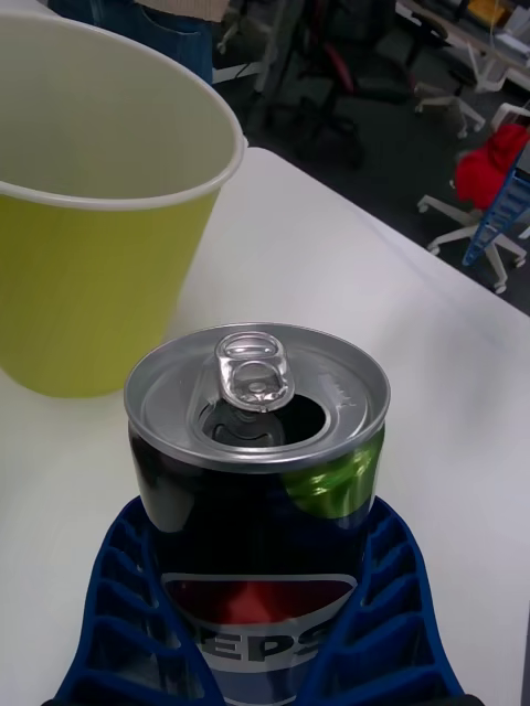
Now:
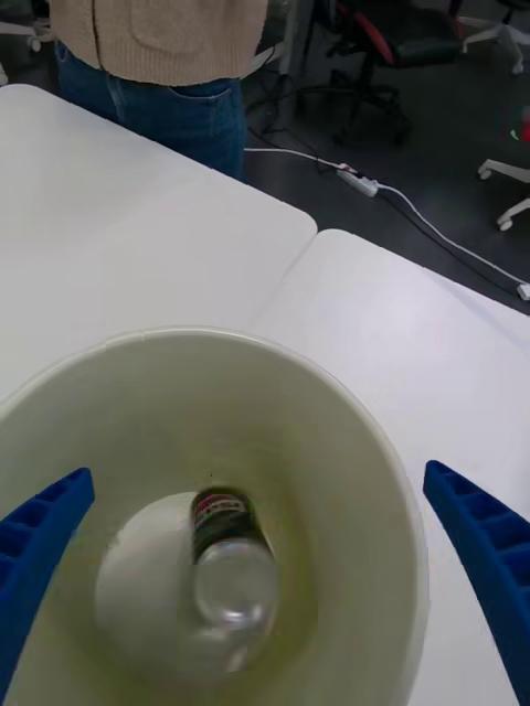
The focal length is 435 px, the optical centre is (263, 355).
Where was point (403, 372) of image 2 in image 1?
[297, 245]
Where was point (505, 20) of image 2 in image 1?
[456, 92]
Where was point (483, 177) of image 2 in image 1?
[421, 210]
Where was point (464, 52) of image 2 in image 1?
[419, 111]
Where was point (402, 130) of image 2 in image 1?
[356, 158]
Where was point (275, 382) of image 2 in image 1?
[165, 94]
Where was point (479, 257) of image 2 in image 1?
hidden
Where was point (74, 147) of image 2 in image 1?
hidden
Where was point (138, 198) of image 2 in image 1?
hidden
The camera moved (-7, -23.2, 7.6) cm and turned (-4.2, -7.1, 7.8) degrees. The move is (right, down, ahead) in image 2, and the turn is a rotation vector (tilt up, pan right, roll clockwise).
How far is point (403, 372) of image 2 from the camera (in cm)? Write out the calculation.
In image 1: (297, 245)
Lens distortion: small
Without the rotation = (297, 245) rotated by (4.2, 7.1, -7.8) degrees = (335, 201)
Parallax in y = 201 − 372 = -171 px
Pixels from centre = 201 − 355 = -154 px
Depth = (focal length × move down − pixels from centre × move ahead) ÷ parallax = (435 × (-23.2) − (-154) × 7.6) ÷ (-171) = (-10092 − (-1170.4)) ÷ (-171) = -8921.6 ÷ (-171) = 52.2 cm
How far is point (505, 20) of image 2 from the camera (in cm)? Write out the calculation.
In image 1: (456, 92)
Lens distortion: small
Without the rotation = (456, 92) rotated by (4.2, 7.1, -7.8) degrees = (492, -3)
Parallax in y = -3 − 20 = -23 px
Pixels from centre = -3 − 355 = -358 px
Depth = (focal length × move down − pixels from centre × move ahead) ÷ parallax = (435 × (-23.2) − (-358) × 7.6) ÷ (-23) = (-10092 − (-2720.8)) ÷ (-23) = -7371.2 ÷ (-23) = 320.5 cm
